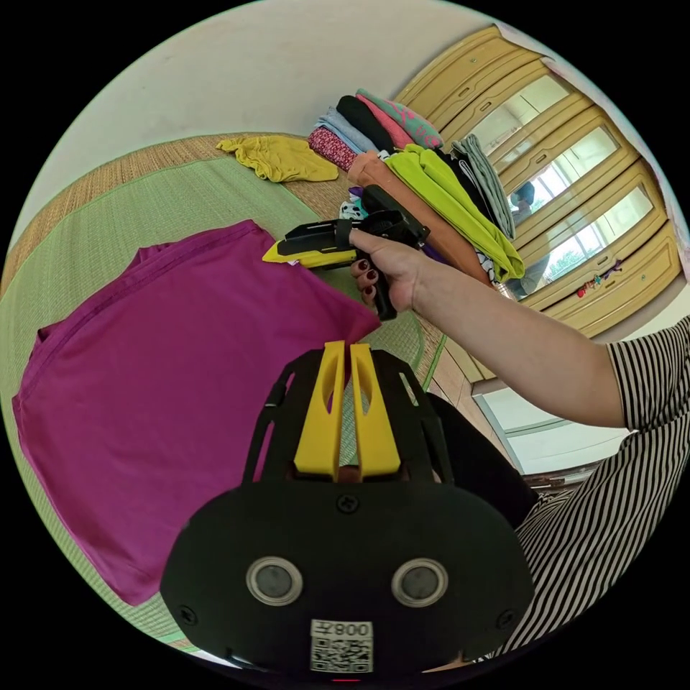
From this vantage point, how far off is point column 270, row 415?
7.9 cm

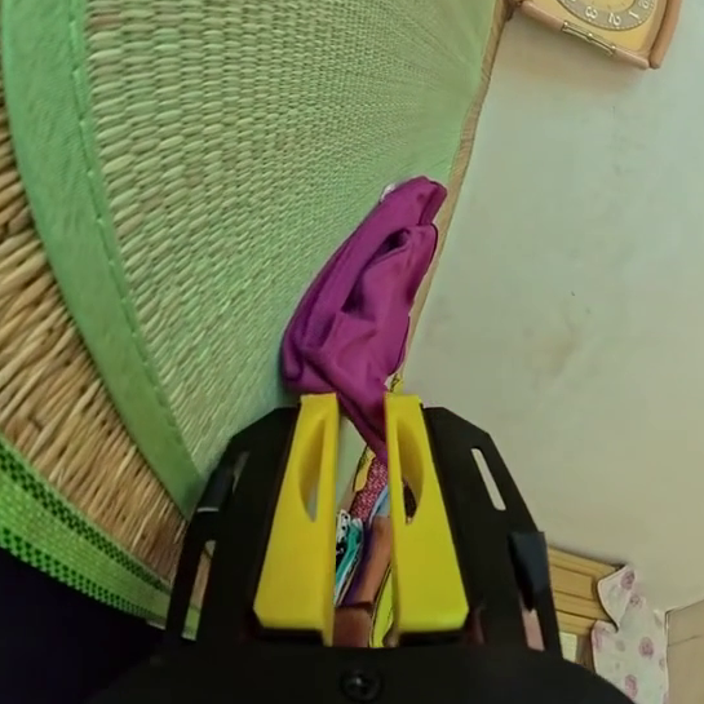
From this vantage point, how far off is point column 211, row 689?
3.8 cm

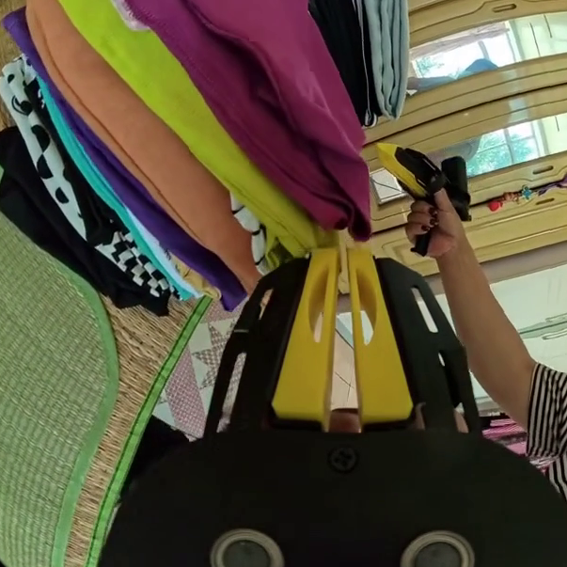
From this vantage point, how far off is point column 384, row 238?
112.8 cm

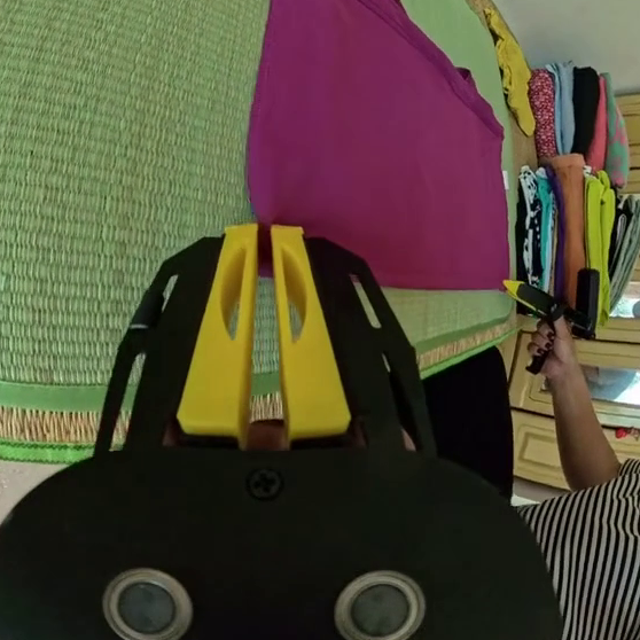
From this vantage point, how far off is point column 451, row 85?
39.1 cm

